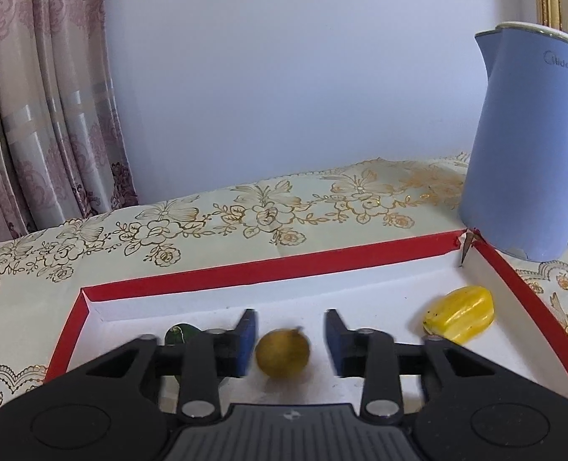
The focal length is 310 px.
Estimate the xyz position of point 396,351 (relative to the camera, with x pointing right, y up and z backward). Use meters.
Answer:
(0.035, -0.038, -0.089)

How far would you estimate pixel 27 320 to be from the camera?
0.677 ft

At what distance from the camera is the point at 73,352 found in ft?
0.542

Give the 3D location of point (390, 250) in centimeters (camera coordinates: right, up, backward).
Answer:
(8.0, -1.5, -22.6)

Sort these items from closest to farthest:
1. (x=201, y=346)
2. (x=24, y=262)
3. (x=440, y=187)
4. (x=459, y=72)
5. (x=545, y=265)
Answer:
1. (x=201, y=346)
2. (x=545, y=265)
3. (x=24, y=262)
4. (x=440, y=187)
5. (x=459, y=72)

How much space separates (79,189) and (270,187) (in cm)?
64.7

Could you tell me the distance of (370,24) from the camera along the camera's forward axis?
2.276 feet

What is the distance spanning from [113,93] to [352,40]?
2.615ft

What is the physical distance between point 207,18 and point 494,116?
0.842 m

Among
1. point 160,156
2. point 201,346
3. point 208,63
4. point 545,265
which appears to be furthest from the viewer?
point 160,156

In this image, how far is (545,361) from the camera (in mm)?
138

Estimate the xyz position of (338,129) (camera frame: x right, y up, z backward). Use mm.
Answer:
(160, 303, -894)

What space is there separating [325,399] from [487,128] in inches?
11.17

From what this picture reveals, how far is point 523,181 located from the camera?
228 mm

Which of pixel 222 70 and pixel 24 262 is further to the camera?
pixel 222 70

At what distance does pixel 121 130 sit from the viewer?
97.6 centimetres

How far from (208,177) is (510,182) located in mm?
936

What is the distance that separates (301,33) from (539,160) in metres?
0.744

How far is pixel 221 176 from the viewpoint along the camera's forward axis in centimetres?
102.9

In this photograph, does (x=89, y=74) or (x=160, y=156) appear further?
(x=160, y=156)

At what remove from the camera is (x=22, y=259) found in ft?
0.941

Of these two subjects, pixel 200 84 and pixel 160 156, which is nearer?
pixel 200 84

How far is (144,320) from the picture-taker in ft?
0.691
